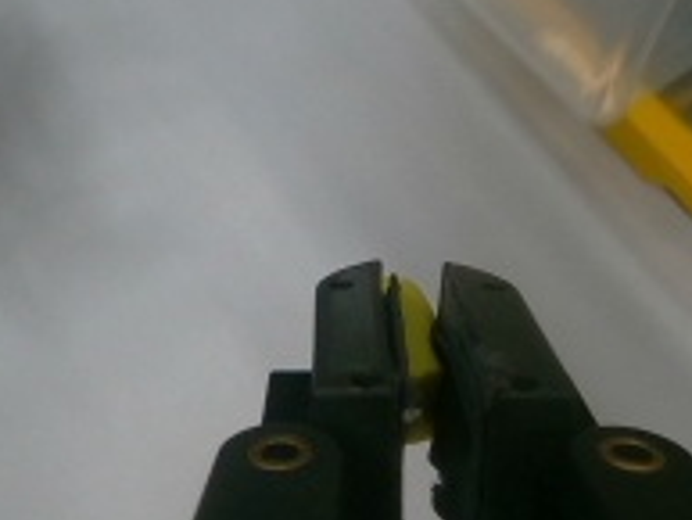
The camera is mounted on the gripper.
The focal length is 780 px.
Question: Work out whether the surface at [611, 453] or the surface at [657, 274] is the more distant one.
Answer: The surface at [657, 274]

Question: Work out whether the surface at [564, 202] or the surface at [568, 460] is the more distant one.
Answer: The surface at [564, 202]

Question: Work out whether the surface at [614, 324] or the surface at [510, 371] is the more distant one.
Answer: The surface at [614, 324]

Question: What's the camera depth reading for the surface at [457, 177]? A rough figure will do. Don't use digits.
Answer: Thirty-three centimetres

